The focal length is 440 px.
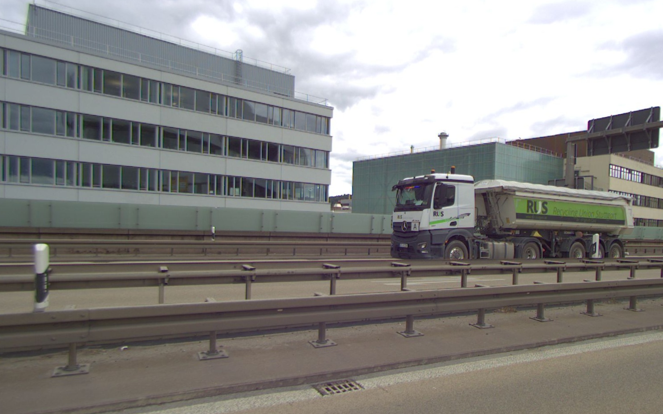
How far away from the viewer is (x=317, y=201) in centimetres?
4939

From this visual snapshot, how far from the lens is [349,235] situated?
2295cm

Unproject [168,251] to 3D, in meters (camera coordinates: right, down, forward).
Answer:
(-6.68, 1.81, 18.52)

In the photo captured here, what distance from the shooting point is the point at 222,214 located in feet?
66.4

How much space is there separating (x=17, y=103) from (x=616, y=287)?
3964 cm

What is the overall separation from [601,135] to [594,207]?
1300 centimetres

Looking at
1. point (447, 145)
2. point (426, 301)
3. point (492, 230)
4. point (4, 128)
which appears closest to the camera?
point (426, 301)

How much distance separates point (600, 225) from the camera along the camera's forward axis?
1892cm

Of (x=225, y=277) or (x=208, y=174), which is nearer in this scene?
(x=225, y=277)

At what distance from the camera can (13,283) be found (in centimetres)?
558

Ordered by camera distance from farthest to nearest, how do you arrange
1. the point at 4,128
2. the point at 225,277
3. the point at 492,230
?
the point at 4,128 > the point at 492,230 > the point at 225,277

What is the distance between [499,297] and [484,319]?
57 cm

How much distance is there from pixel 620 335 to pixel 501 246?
1001 centimetres

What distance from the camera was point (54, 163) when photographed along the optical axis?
35.5 m

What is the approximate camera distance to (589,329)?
6.37 meters

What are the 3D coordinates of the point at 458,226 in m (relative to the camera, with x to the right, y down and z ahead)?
(4.51, 0.64, 15.17)

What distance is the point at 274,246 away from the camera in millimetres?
21326

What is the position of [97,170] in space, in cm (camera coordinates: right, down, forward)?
(-1881, -273, 3689)

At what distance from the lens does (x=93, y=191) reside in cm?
3667

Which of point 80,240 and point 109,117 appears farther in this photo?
point 109,117

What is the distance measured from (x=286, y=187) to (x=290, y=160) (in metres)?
2.80

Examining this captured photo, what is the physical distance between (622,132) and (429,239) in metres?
19.7

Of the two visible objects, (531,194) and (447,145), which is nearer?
(531,194)
